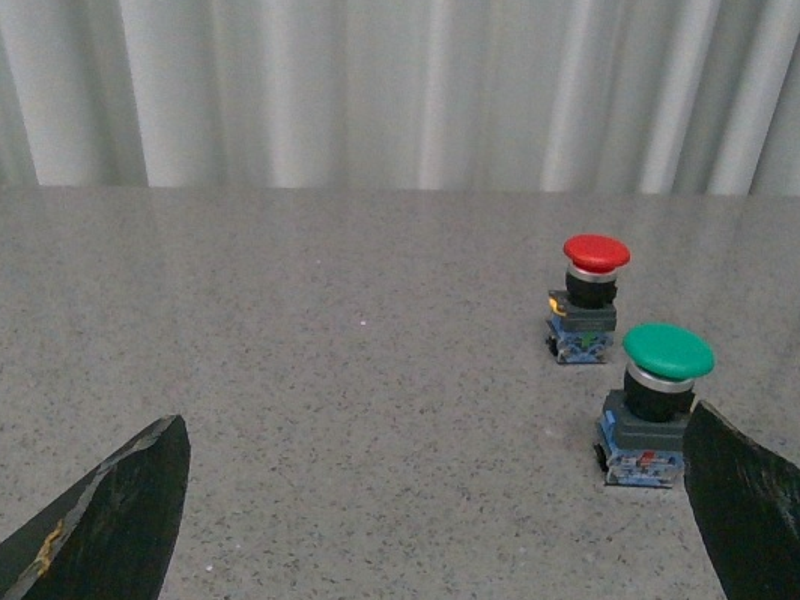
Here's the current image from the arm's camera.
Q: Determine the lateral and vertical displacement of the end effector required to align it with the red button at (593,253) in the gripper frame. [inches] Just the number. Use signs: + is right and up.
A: 4.8, -3.2
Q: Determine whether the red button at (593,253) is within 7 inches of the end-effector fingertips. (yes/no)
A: no
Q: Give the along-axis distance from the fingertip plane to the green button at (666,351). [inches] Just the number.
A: 5.5
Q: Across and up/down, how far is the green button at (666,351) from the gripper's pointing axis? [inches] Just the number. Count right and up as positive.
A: 4.8, -3.2
